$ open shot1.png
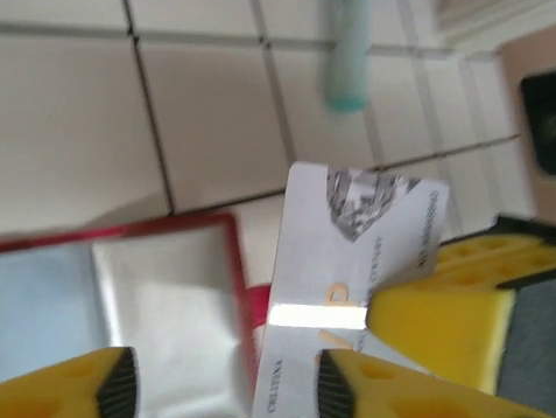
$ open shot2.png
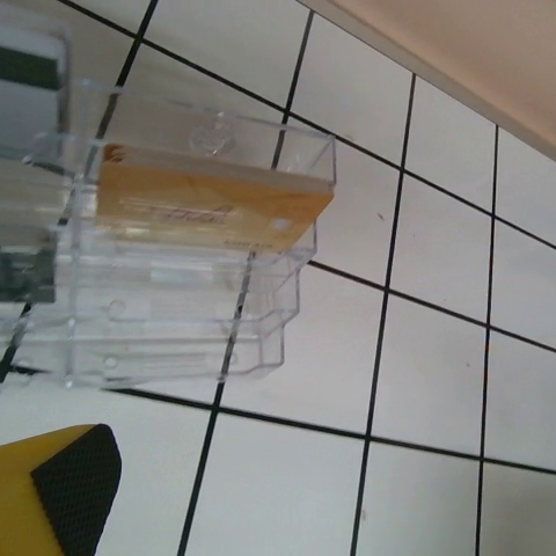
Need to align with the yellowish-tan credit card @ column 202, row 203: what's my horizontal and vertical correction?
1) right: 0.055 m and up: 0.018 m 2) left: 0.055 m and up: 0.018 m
2
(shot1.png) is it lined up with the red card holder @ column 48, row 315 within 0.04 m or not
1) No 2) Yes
1
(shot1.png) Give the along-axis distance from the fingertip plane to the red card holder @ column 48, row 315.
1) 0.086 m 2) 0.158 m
1
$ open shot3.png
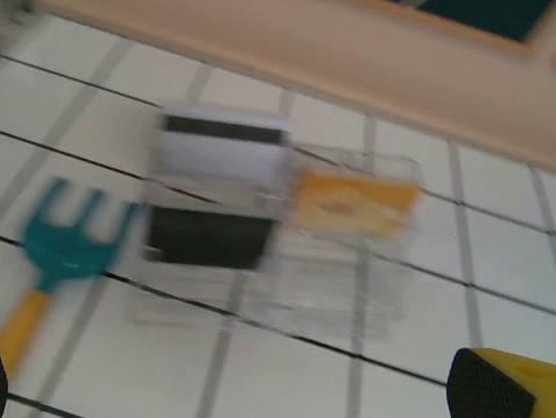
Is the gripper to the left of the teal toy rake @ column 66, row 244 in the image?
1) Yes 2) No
2
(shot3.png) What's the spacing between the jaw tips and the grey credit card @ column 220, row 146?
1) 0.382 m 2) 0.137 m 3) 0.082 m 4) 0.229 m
4
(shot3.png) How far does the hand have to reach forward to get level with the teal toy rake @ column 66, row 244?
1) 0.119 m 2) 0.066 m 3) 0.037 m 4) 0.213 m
4
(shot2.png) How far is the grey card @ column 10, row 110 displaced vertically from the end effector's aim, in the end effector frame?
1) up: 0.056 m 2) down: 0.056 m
1
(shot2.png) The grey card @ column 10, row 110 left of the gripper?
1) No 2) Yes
2
